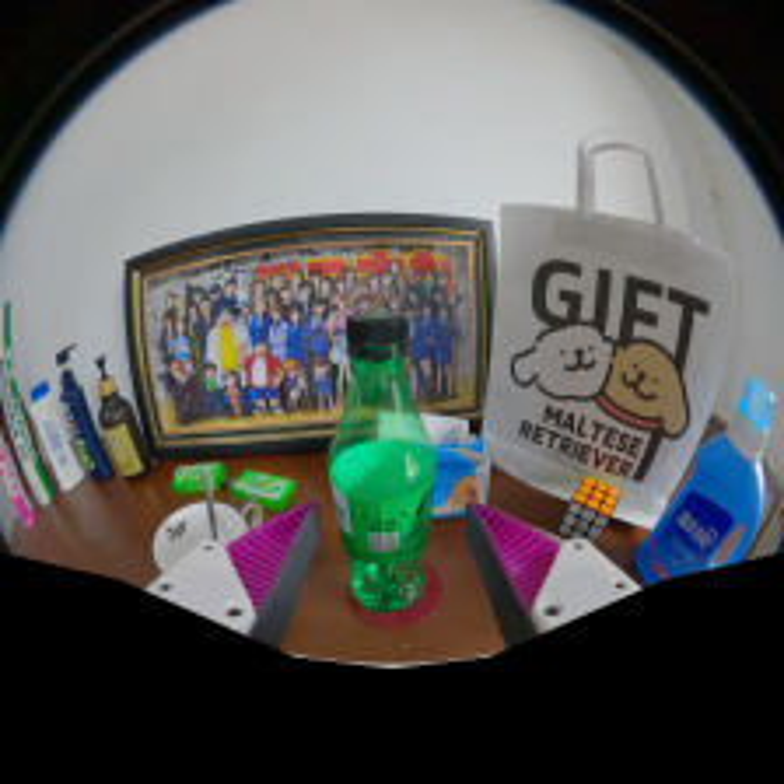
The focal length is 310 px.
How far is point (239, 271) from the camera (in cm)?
39.5
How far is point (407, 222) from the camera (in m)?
0.400
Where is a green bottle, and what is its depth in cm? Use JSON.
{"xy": [383, 456], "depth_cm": 15.2}
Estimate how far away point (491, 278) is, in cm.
44.5
